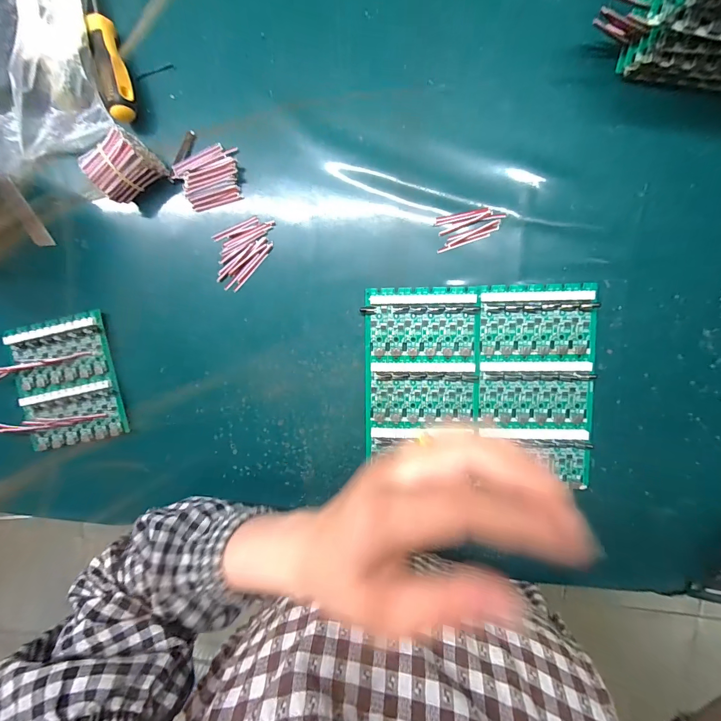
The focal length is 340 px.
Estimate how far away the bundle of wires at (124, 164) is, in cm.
31.2
